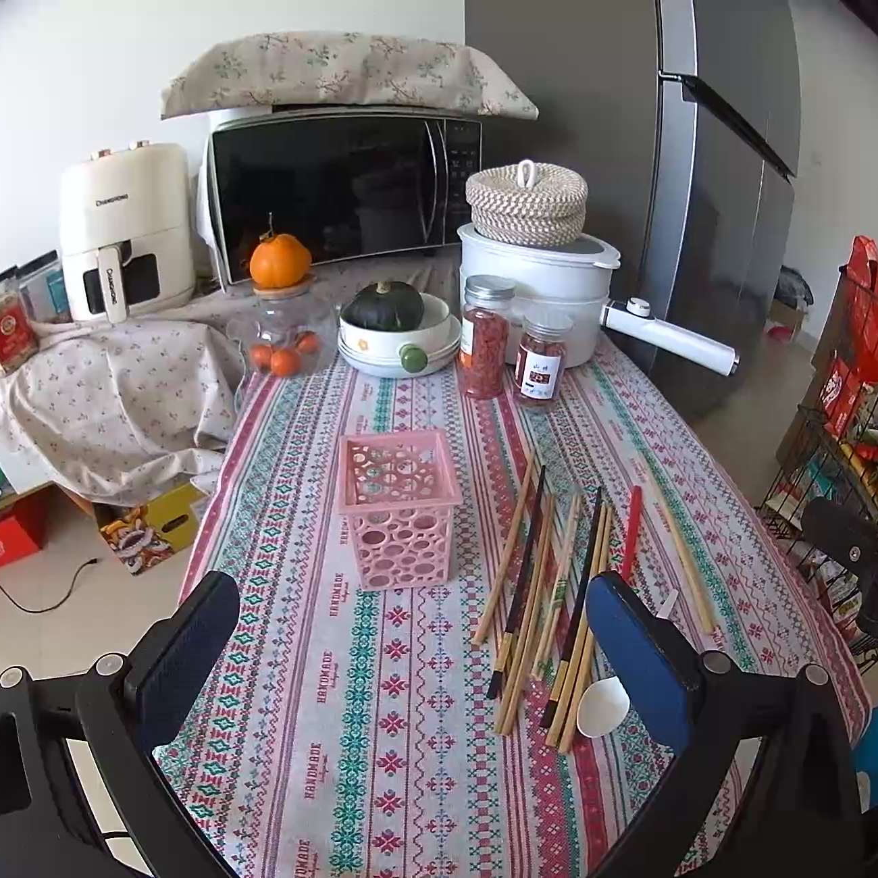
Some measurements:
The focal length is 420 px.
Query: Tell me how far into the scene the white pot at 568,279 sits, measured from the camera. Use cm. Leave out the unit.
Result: 46.0
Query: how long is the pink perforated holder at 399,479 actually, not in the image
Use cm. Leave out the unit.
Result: 11.8
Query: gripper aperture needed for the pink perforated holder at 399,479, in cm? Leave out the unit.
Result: 6.9
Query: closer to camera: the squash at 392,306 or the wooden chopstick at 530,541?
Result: wooden chopstick
